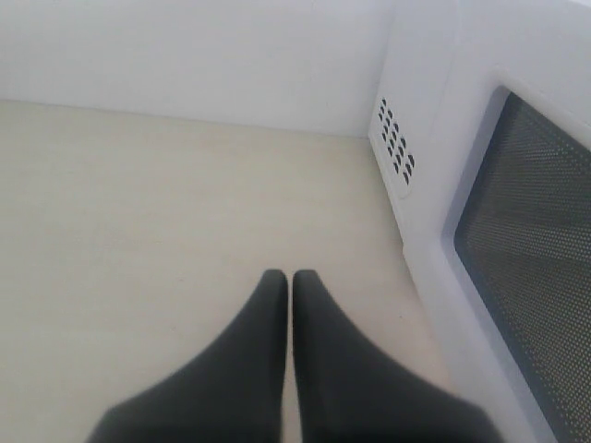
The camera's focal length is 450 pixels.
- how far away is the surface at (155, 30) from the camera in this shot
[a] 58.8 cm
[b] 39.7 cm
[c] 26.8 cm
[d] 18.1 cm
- [a]
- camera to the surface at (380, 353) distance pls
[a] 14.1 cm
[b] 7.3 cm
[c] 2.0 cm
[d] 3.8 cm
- [b]
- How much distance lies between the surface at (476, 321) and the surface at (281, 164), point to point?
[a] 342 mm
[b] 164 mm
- [a]
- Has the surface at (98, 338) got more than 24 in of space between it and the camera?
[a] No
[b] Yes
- [a]
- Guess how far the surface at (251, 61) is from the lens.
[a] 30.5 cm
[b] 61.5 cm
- [b]
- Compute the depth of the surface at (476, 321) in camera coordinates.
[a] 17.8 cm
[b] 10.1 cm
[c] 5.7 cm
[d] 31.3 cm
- [d]
